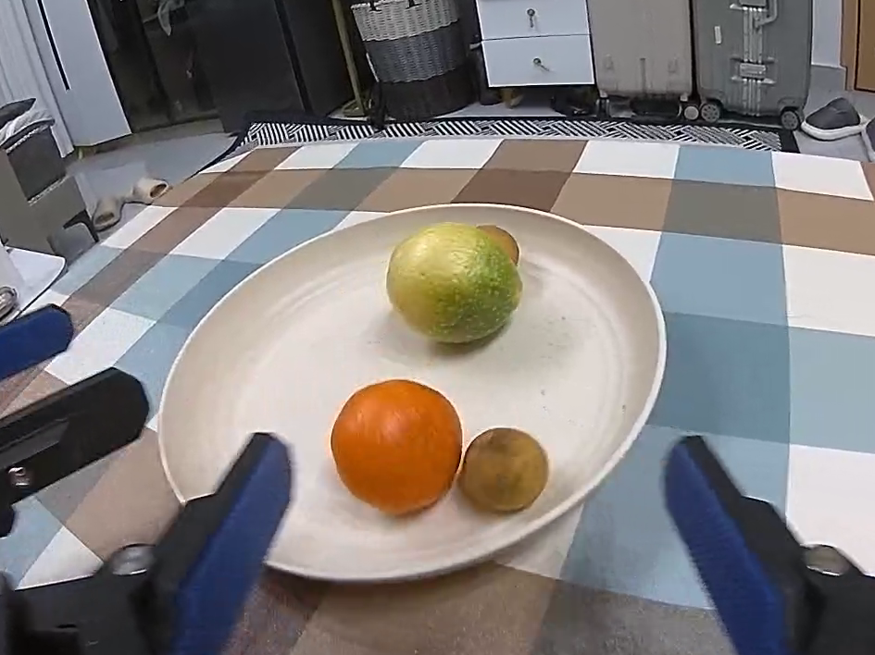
[request] Which one is closer up, the round tray at 310,329 or the brown round fruit at 506,467?
[reply] brown round fruit
[request] Give your best guess for how wide the brown round fruit at 506,467 is. (in cm)
[reply] 2.6
